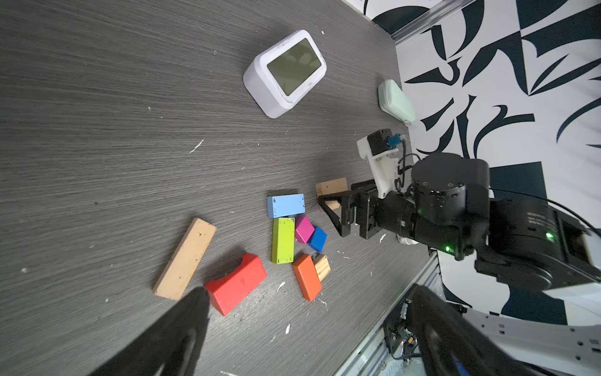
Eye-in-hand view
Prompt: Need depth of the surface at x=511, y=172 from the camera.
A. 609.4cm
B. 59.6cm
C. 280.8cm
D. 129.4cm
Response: B

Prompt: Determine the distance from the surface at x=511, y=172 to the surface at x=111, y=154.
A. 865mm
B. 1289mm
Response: A

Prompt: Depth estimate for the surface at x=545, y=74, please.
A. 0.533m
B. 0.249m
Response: A

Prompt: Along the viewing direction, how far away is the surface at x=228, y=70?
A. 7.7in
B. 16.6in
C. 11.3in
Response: C

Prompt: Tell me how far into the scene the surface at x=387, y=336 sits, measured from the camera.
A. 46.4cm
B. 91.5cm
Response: A

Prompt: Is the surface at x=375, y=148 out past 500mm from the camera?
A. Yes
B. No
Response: B

